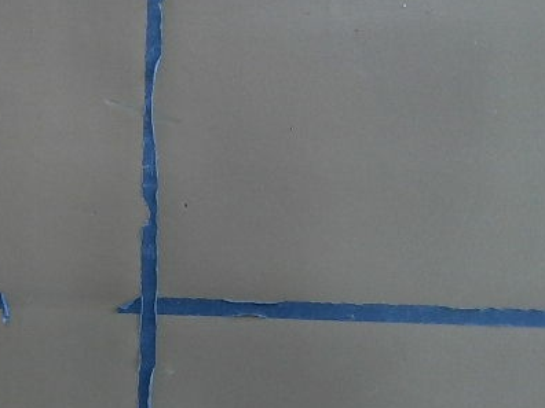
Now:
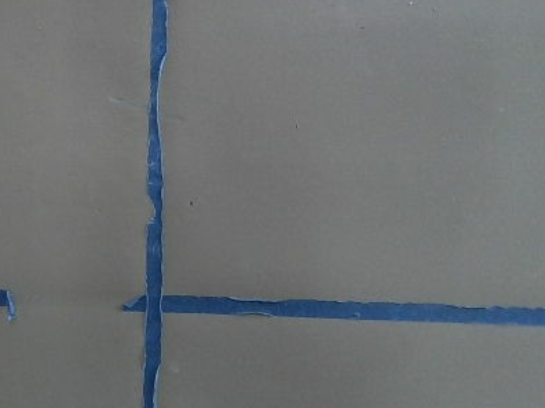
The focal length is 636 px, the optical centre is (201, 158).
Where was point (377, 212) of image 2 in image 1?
[371, 214]
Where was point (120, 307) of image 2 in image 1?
[115, 309]
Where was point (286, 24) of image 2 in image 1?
[281, 26]
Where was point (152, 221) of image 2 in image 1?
[146, 224]
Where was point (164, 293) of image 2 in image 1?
[159, 295]
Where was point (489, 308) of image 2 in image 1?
[482, 309]
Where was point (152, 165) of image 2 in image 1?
[146, 167]
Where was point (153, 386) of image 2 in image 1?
[148, 388]
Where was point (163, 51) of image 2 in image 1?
[157, 53]
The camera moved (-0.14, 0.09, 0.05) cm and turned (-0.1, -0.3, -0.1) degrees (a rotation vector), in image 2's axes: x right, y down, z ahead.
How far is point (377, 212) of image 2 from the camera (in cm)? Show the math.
Same point in image 1: (371, 214)
Lens distortion: small
Corrected for the turn = (371, 214) rotated by (0.1, 0.3, 0.1) degrees = (374, 213)
Shift in x = 374 − 377 = -3 px, too small to triangulate
Estimated depth ≈ 35.0 cm
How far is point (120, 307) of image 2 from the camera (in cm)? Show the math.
Same point in image 1: (115, 309)
Lens distortion: small
Corrected for the turn = (115, 309) rotated by (0.1, 0.3, 0.1) degrees = (118, 308)
Shift in x = 118 − 120 = -2 px, too small to triangulate
Estimated depth ≈ 37.0 cm
